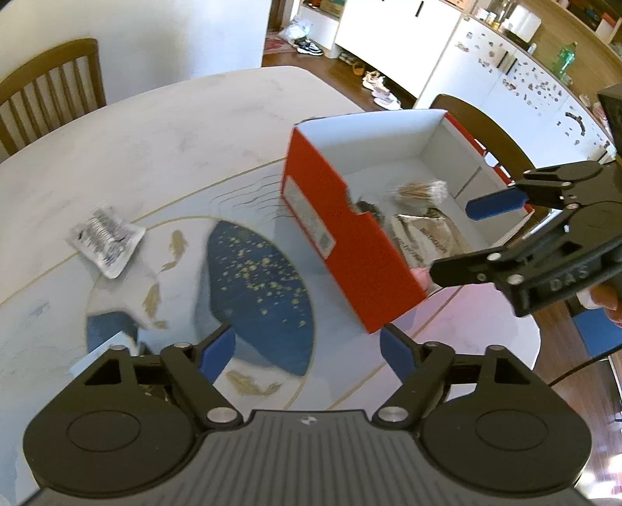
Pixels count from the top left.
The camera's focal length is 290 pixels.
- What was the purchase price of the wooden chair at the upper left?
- The photo does not show its price.
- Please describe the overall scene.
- A black gripper with blue pads extends over a pale, marble-patterned table, while a second similar gripper reaches in from the right. An open box and a small silver packet rest on the table. Wooden chairs, white cabinets and several shoes on the floor are visible in the background.
- From where this photo was taken, how far away is pixel (308, 116), in inches?
- about 18.2 inches
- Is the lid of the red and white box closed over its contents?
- No, it is open.
